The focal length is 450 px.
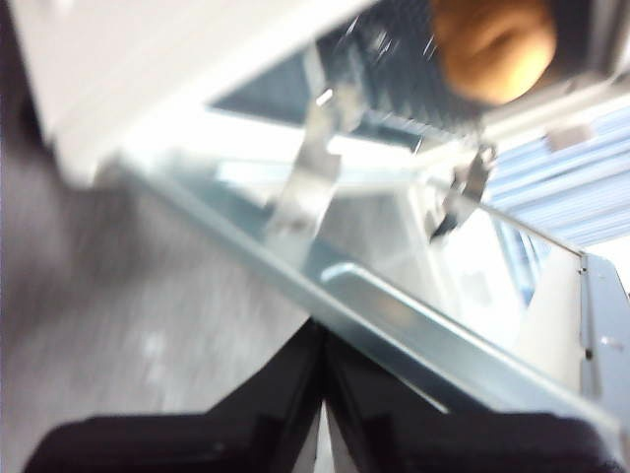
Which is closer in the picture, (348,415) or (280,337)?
(348,415)

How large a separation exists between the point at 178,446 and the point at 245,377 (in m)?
0.174

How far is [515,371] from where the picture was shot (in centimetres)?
10.5

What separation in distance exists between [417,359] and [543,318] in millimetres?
167

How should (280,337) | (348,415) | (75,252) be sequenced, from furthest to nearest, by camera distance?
1. (280,337)
2. (75,252)
3. (348,415)

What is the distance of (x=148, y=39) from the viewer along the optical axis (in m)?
0.101

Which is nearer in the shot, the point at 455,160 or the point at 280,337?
the point at 280,337

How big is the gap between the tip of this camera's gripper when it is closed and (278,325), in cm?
13.1

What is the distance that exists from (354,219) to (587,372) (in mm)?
236

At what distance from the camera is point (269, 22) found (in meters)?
0.094

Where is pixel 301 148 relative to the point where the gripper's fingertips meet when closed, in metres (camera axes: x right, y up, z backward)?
(-0.007, 0.055, -0.006)

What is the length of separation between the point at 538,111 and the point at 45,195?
0.309 metres

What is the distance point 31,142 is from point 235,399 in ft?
0.456

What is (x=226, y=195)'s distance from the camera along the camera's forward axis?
0.128 m

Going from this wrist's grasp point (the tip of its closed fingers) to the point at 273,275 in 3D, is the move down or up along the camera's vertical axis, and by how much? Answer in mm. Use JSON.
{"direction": "up", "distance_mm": 21}

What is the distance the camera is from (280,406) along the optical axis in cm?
8.1

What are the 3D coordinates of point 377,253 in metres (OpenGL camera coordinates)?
(0.048, -0.014, -0.386)

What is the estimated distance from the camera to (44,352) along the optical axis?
0.150 m

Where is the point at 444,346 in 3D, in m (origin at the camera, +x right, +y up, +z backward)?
(0.028, -0.025, -0.102)

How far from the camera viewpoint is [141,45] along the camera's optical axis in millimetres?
102

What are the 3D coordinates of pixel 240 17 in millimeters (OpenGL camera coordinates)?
(-17, 45, -93)

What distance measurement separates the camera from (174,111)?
0.114 metres

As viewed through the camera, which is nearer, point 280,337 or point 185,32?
point 185,32

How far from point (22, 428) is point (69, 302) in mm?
43

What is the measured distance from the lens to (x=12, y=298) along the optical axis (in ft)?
0.481

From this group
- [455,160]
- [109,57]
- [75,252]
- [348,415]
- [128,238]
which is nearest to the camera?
[348,415]

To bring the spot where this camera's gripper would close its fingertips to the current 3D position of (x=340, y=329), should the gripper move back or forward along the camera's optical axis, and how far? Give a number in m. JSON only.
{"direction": "back", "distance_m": 0.023}
